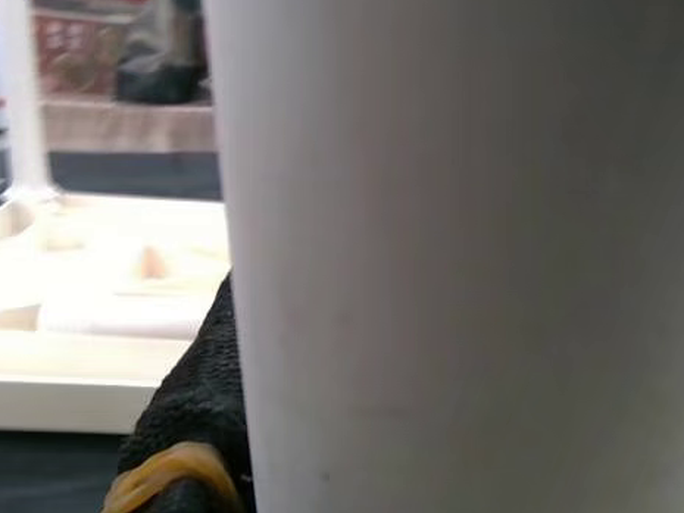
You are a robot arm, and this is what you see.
point <364, 465> z distance from camera (millimetres):
62
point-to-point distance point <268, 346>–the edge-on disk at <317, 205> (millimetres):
not in frame
white leg pixel:
<500, 237>
